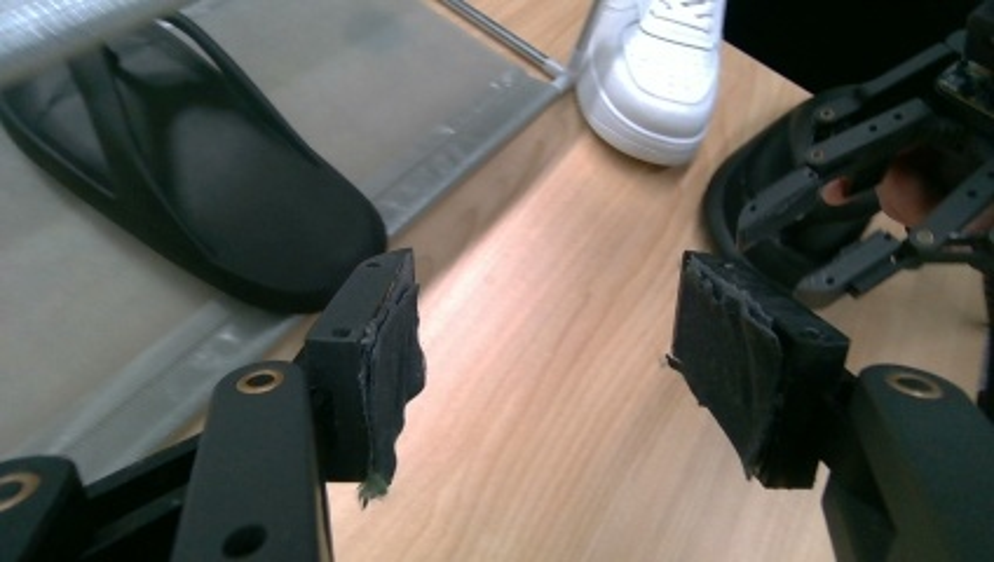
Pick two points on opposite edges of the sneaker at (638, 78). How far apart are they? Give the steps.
Actual size ≈ 9.7 cm
Endpoints: (583, 73), (716, 85)
Size in pixels = √((716 - 583)² + (85 - 73)²) = 134 px
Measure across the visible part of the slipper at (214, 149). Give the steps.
Actual size ≈ 10.3 cm
Endpoints: (132, 232), (264, 99)
Size in pixels = √((264 - 132)² + (232 - 99)²) = 187 px
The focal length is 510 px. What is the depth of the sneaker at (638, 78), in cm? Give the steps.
Distance = focal length × actual size / size in pixels = 510 × 9.7 / 134 = 36.9 cm
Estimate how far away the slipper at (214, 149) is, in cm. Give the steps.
Distance = focal length × actual size / size in pixels = 510 × 10.3 / 187 = 28.1 cm
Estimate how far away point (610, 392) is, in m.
0.301
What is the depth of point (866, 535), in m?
0.062
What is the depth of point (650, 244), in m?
0.358
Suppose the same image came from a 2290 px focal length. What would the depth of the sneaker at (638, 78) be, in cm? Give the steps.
Distance = focal length × actual size / size in pixels = 2290 × 9.7 / 134 = 165.8 cm
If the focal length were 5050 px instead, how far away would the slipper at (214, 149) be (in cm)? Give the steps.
Distance = focal length × actual size / size in pixels = 5050 × 10.3 / 187 = 278.2 cm
